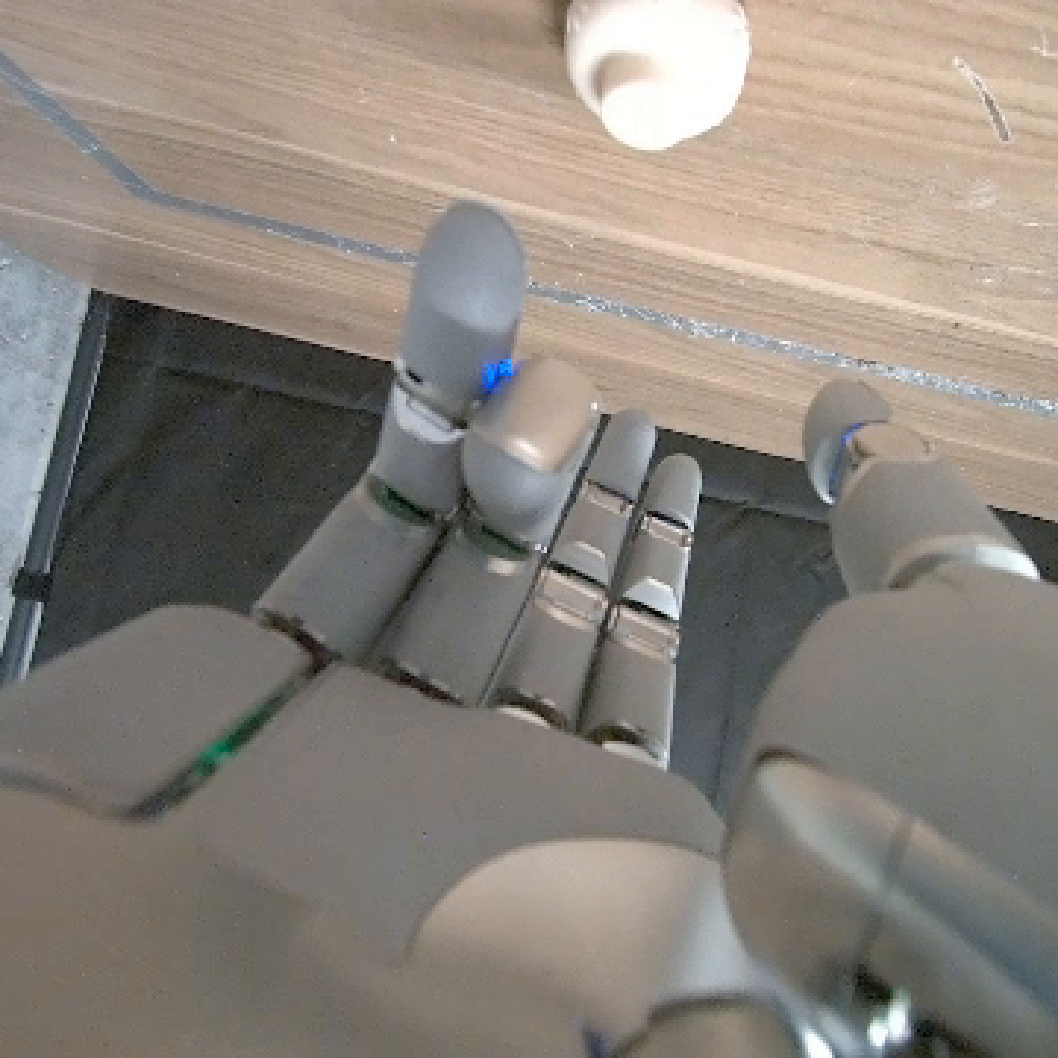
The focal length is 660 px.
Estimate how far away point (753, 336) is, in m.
0.366
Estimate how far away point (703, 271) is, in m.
0.308
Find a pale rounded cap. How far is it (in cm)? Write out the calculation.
Position in the image: (659, 54)
Opposite edges: (571, 74), (745, 74)
Span in pixels = 745 - 571 = 174 px
True span ~ 4.6 cm
Distance from the camera = focal length * true span / span in pixels = 660 * 4.6 / 174 = 17.4 cm
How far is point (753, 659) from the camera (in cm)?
61.9
